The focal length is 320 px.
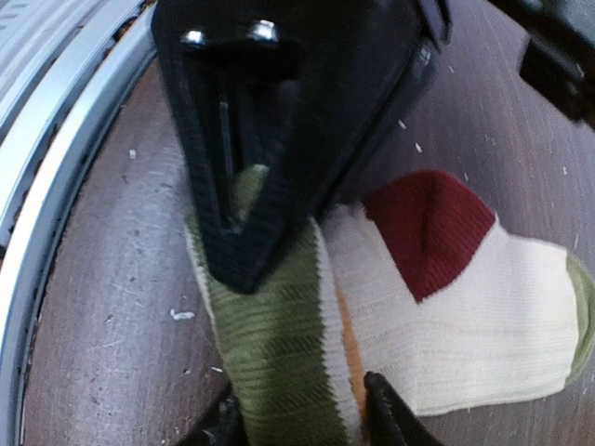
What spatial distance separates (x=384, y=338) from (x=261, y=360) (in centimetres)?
5.9

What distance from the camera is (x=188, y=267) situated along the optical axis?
0.103 meters

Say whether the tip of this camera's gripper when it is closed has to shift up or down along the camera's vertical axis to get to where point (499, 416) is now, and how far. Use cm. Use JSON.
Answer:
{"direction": "down", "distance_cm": 4.1}

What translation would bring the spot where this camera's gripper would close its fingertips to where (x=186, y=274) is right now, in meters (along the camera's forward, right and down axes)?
(0.010, -0.041, -0.036)

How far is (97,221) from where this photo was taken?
99 millimetres

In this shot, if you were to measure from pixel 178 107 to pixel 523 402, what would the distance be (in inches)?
7.80

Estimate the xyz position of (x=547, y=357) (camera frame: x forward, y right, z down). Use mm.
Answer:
(128, 137, 76)

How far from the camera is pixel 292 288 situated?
0.243 feet

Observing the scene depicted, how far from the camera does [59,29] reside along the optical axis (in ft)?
0.388

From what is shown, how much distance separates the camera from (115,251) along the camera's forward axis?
98 millimetres

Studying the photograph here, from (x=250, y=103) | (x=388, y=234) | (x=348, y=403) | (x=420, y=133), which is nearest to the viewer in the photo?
(x=348, y=403)

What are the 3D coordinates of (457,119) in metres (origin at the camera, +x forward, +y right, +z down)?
(0.165, 0.092, -0.060)

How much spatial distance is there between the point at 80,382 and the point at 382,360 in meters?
0.109

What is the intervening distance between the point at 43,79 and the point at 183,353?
14.4 cm

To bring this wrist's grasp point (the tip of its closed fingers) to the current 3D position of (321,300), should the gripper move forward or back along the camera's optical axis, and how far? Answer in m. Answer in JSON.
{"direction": "back", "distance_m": 0.019}

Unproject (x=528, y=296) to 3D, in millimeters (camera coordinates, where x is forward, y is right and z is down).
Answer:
(137, 122, 41)

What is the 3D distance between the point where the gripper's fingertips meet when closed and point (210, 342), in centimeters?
3.5

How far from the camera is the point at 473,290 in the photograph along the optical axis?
128mm

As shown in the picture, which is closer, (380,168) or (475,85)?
(380,168)

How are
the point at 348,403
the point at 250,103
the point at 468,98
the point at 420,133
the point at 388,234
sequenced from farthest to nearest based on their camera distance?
the point at 468,98 > the point at 420,133 > the point at 388,234 > the point at 250,103 > the point at 348,403

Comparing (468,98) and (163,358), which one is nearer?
(163,358)

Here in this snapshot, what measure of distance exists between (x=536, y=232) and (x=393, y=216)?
11.1 centimetres

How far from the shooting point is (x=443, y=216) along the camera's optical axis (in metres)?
0.120

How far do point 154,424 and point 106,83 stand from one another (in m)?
0.142

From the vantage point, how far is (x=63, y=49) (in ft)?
0.382

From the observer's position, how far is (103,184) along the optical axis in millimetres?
104

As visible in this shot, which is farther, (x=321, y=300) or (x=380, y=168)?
(x=380, y=168)
